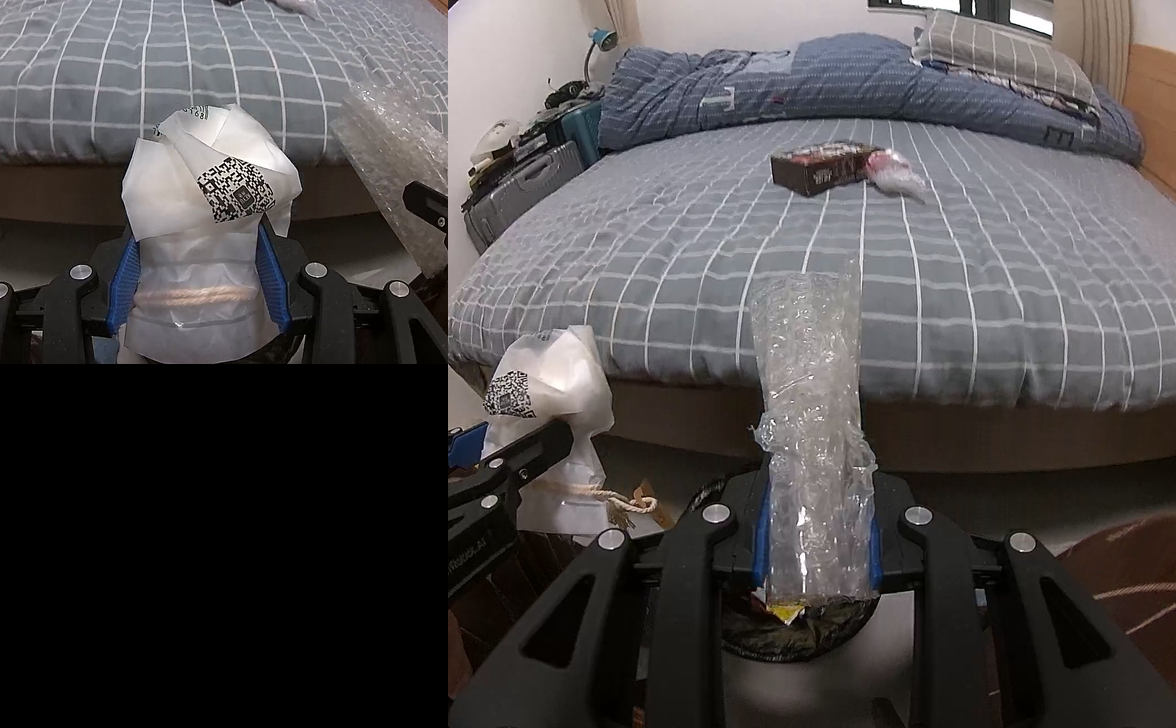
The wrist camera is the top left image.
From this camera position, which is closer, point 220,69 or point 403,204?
point 403,204

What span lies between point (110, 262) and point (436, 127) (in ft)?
1.487

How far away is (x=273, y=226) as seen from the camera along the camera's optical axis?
110mm

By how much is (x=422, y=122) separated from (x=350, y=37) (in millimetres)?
333

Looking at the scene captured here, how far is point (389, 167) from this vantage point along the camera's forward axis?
16.5 centimetres

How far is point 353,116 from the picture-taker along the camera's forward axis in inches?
7.23

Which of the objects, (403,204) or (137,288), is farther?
(403,204)

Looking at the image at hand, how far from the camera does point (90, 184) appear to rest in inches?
13.57

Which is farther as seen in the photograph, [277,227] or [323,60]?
[323,60]

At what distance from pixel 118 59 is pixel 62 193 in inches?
8.17

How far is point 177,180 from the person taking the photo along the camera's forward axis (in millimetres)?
96

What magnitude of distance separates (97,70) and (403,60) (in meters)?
0.498

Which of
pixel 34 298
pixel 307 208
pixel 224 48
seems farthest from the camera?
pixel 307 208

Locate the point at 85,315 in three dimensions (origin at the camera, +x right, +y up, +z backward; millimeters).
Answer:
(-34, -36, -63)

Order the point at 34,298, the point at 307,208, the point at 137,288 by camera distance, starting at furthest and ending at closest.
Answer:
1. the point at 307,208
2. the point at 137,288
3. the point at 34,298

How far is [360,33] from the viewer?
438mm

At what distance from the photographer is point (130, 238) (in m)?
0.096

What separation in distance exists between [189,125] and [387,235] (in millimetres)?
895

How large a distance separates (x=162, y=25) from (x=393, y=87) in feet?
1.096

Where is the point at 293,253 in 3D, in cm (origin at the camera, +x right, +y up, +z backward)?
(2.3, -2.4, -9.3)

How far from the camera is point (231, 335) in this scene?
9.7 centimetres

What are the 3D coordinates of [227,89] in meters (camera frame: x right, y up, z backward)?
(0.004, 0.093, -0.280)

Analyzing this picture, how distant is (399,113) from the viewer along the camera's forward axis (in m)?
0.165
